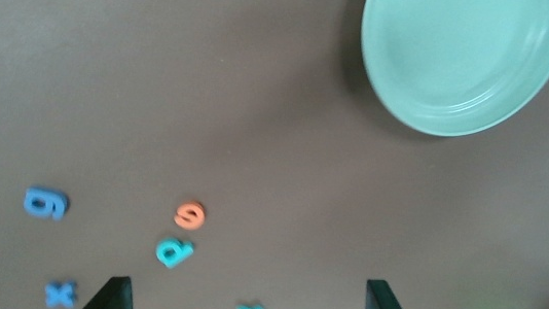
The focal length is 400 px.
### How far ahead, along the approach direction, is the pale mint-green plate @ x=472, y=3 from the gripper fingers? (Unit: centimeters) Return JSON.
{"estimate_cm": 20.7}

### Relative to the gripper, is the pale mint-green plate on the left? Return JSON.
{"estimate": false}

